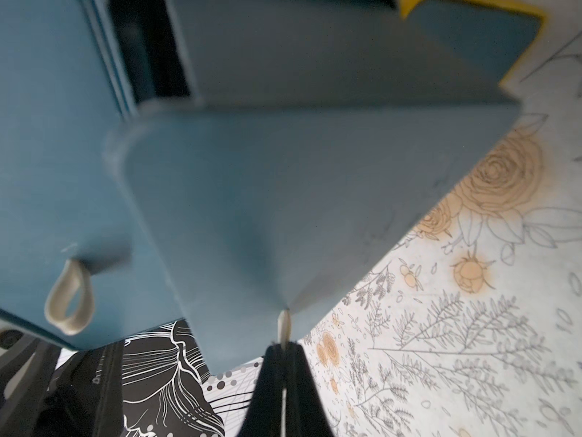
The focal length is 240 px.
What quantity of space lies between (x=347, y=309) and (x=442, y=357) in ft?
0.36

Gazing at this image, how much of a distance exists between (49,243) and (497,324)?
207 mm

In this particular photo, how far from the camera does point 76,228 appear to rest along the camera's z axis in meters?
0.08

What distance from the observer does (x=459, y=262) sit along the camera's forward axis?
0.491 feet

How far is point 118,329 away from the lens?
151mm

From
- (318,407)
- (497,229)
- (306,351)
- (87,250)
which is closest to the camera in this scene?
(318,407)

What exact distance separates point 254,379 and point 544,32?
0.64 meters

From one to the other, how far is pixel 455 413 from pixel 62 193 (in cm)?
24.3

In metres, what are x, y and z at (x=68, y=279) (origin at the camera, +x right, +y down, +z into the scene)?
(-0.082, 0.021, 0.087)

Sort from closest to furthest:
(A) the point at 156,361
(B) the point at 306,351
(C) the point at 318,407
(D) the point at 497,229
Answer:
1. (C) the point at 318,407
2. (D) the point at 497,229
3. (B) the point at 306,351
4. (A) the point at 156,361

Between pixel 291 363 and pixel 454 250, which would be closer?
pixel 291 363

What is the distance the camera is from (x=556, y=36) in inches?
3.84

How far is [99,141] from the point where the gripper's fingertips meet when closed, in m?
0.09

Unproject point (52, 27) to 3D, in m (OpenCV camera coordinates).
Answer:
(-0.043, -0.032, 0.042)

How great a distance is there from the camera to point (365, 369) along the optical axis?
0.26m

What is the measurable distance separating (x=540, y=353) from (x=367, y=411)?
21.0 cm

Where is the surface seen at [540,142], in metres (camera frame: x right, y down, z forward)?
(0.107, -0.030, 0.107)

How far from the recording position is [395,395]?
0.23 m

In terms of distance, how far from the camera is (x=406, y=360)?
0.20 m

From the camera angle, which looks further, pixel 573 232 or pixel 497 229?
pixel 497 229

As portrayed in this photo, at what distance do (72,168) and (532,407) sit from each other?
0.22 metres

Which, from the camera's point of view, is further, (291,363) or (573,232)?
(573,232)

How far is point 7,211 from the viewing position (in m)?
0.07

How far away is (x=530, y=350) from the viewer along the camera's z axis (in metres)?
0.12

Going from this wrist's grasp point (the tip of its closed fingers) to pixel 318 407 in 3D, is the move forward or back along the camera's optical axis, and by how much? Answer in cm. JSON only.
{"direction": "back", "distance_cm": 3.1}

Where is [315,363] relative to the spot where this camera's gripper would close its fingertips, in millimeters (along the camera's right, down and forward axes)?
(41, 166, 296)

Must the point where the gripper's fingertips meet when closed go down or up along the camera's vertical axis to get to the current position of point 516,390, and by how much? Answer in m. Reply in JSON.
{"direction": "down", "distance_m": 0.034}
